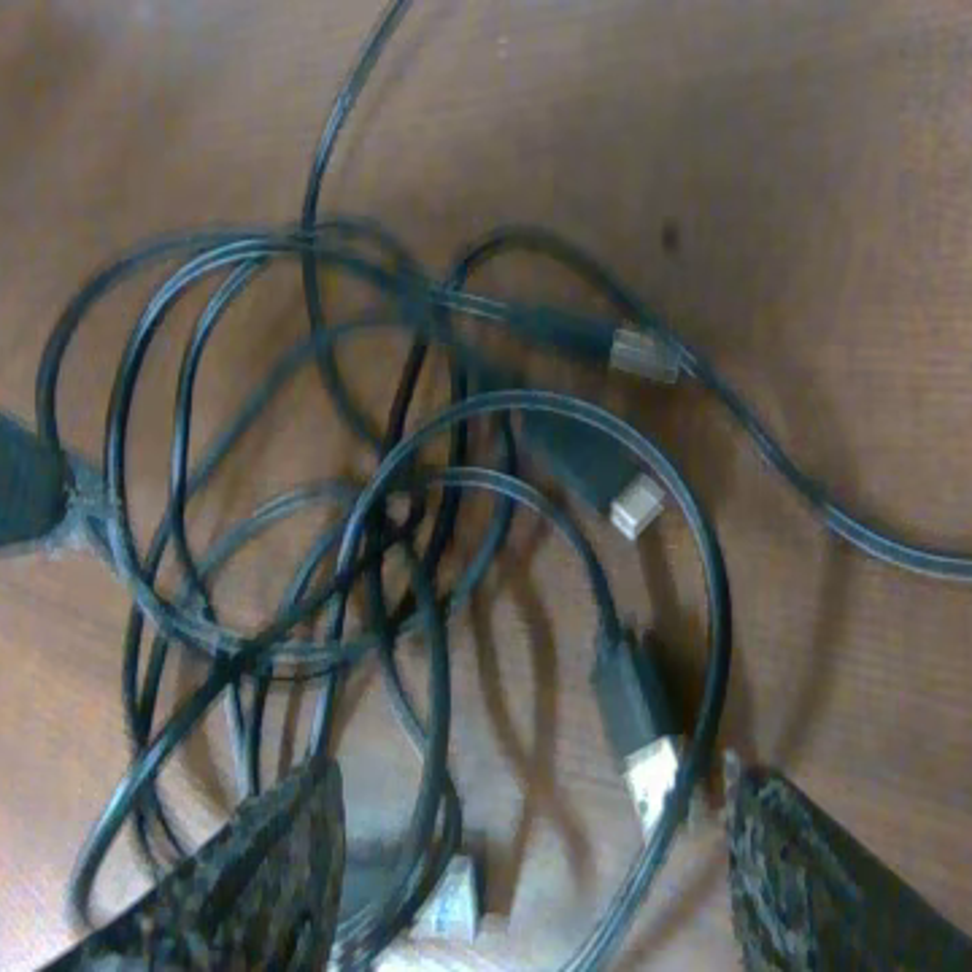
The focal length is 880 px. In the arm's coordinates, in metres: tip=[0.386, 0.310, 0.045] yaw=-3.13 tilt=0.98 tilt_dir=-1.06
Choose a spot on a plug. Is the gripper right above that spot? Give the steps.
Plug: at (622, 676)
Going straight down, the gripper lands at: (744, 817)
Offset right in the picture ≈ -0.017 m
Offset up in the picture ≈ 0.022 m
Picture right, in the arm's axes = (cos(yaw), sin(yaw)) = (cos(-3.13), sin(-3.13)) = (-1.000, -0.012)
Picture up, in the arm's axes = (-sin(yaw), cos(yaw)) = (0.012, -1.000)
Move = offset right * picture right + offset up * picture up = -0.017 * (-1.000, -0.012) + 0.022 * (0.012, -1.000) = (0.017, -0.022) m
Target = tip + move = (0.386, 0.310) + (0.017, -0.022) = (0.403, 0.288) m
Length of the move = sqrt(0.017^2 + (-0.022)^2) = 0.028 m
Lined up (within 0.02 m)? 0.028 >= 0.02, so no
